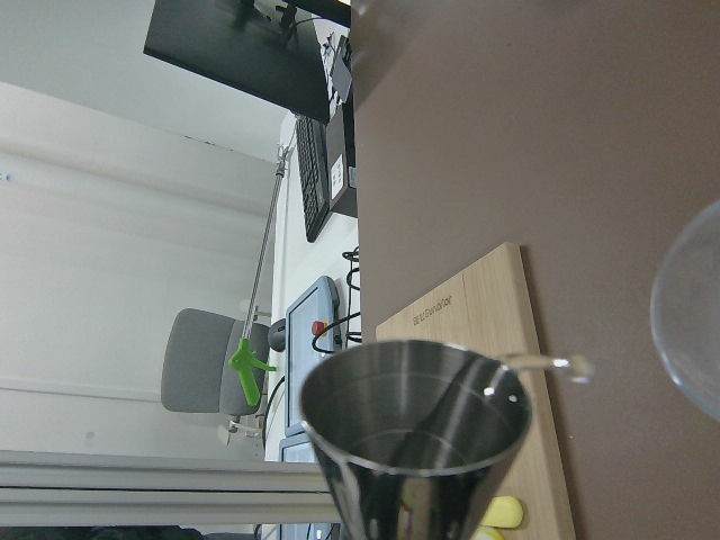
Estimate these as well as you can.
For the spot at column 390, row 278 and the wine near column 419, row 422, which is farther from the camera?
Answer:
the spot at column 390, row 278
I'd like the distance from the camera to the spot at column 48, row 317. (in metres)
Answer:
2.302 metres
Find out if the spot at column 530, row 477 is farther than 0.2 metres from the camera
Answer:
yes
